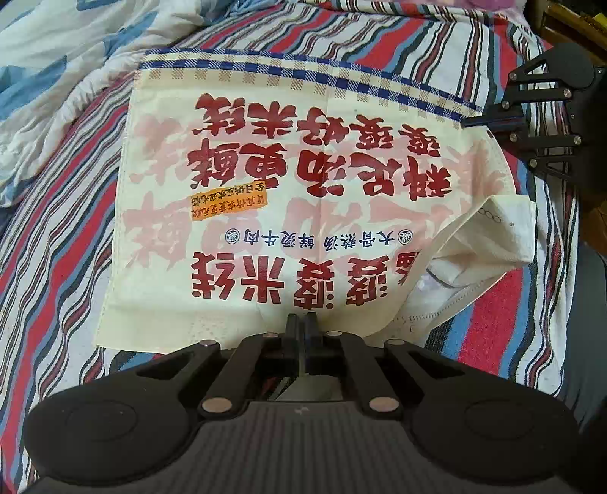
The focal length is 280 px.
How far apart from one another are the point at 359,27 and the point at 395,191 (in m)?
0.32

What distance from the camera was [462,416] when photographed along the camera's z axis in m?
0.05

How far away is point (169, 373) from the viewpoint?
7.2 centimetres

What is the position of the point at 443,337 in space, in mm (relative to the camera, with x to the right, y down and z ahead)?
(73, 43, 127)

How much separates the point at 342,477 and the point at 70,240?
0.29 meters

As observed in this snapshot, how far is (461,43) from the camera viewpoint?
250 mm

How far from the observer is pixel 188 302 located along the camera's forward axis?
0.16m

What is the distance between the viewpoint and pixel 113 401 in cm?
5.0

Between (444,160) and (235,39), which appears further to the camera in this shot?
(235,39)

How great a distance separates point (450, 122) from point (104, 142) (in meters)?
0.39

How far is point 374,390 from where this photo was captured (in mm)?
65

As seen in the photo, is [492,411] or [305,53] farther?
[305,53]

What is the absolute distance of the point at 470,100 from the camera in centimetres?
19.7

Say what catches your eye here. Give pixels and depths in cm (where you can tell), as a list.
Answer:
- striped bed sheet [57,266]: 19.7 cm
- cream shopping bag [288,198]

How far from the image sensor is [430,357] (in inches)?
3.18

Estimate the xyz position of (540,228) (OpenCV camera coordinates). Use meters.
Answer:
(0.171, -0.018, 0.148)

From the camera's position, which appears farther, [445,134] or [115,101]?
[115,101]

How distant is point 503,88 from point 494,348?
27.0 cm
